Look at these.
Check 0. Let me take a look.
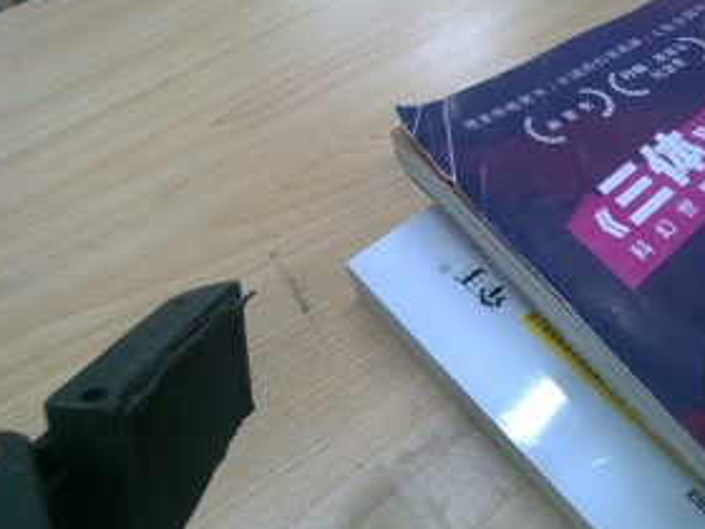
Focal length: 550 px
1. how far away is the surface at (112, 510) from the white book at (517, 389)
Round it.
9cm
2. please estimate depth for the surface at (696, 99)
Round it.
15cm
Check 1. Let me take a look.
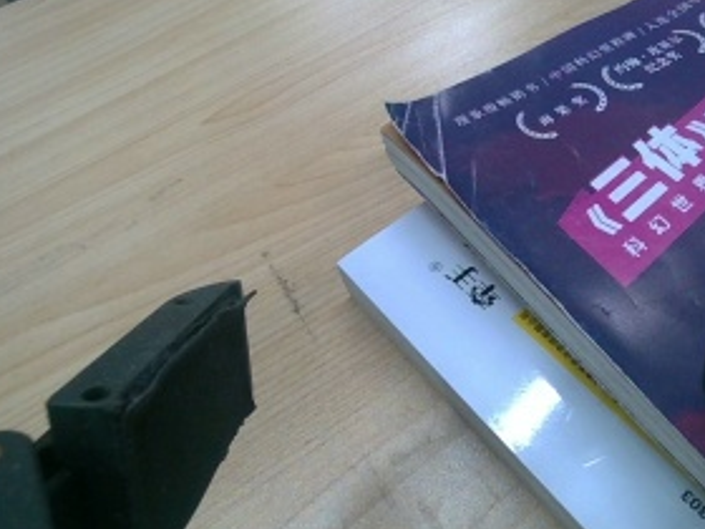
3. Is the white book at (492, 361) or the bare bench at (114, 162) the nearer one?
the white book
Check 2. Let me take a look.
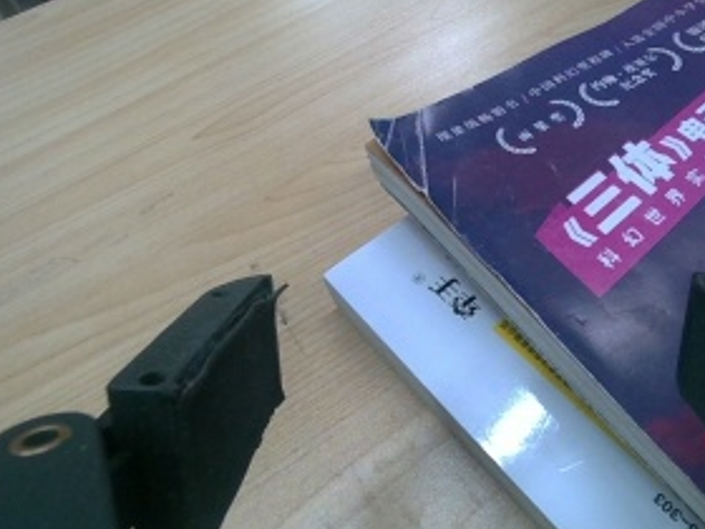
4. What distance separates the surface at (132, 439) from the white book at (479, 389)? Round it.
9cm
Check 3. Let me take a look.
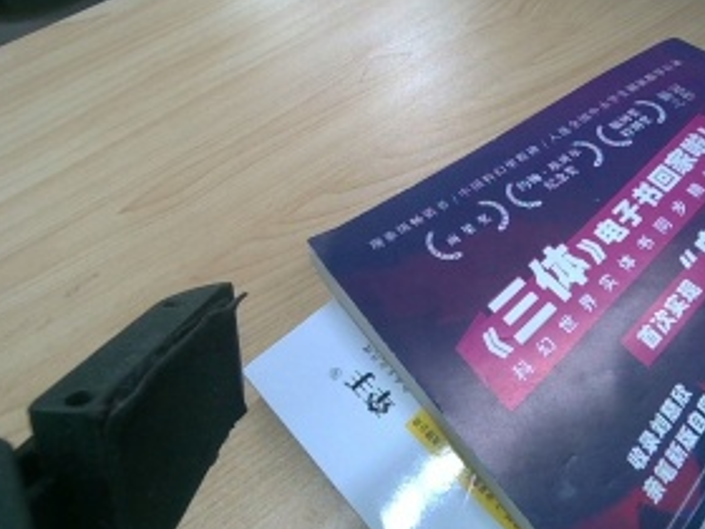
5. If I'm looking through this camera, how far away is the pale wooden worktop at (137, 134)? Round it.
28cm
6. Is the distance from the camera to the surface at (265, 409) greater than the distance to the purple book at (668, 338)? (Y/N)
Y
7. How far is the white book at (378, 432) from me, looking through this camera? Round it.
15cm
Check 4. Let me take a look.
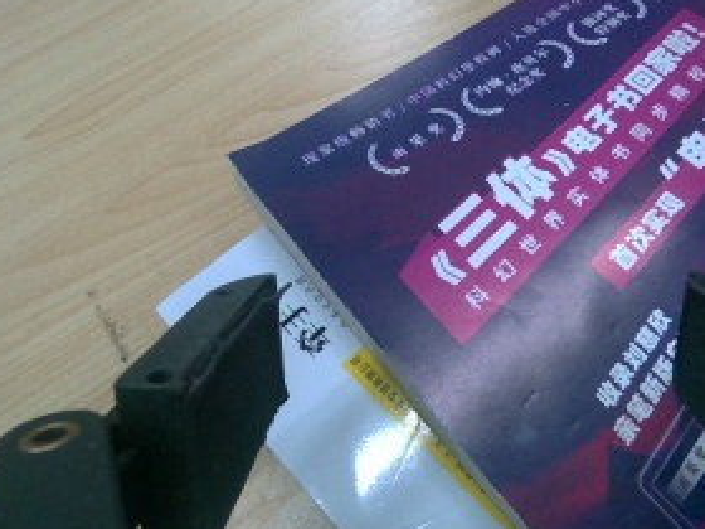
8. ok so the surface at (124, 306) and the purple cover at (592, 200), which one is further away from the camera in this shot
the surface at (124, 306)
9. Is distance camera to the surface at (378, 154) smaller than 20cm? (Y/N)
Y
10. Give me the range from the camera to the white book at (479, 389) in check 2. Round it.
13cm
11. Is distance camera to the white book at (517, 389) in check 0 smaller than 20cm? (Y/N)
Y
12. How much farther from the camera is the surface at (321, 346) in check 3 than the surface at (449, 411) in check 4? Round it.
6cm
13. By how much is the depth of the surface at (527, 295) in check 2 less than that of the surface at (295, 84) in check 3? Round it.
16cm
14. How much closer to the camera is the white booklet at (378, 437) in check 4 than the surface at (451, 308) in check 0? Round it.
2cm
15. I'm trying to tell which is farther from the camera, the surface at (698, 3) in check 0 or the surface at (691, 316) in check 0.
the surface at (698, 3) in check 0
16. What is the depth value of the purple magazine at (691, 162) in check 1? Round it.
14cm
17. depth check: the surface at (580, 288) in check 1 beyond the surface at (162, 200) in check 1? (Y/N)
N
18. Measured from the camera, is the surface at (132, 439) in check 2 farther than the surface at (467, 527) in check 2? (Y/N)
N
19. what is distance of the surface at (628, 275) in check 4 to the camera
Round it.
12cm
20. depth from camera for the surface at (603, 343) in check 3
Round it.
14cm
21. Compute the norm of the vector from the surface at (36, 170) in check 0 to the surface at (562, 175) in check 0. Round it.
22cm
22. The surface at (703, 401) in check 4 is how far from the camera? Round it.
8cm
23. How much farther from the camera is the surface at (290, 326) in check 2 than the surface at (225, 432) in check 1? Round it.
9cm
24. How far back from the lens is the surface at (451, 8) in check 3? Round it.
30cm
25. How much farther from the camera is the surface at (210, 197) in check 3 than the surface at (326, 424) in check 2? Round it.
9cm
